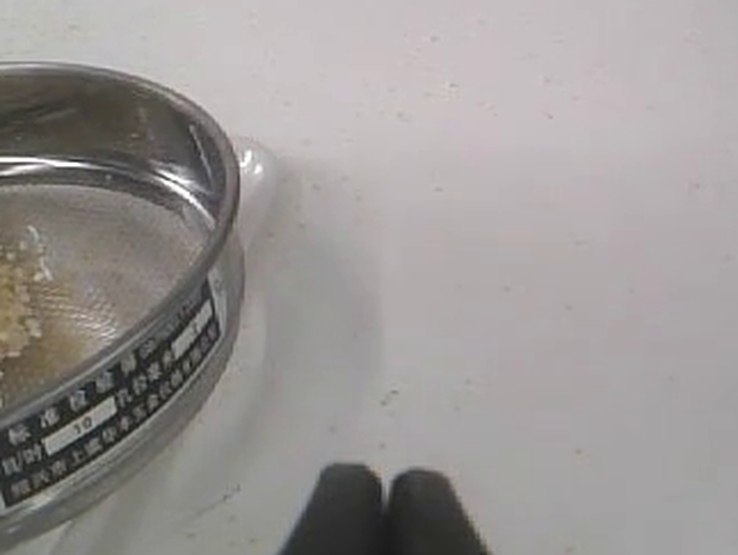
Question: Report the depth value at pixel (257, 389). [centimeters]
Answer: 35.7

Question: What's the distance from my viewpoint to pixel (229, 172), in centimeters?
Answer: 35.3

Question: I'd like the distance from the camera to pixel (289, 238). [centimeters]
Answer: 42.0

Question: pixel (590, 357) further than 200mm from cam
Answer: yes

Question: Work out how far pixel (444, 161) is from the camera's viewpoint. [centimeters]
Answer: 45.8

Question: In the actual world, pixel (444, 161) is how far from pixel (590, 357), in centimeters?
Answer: 12.6

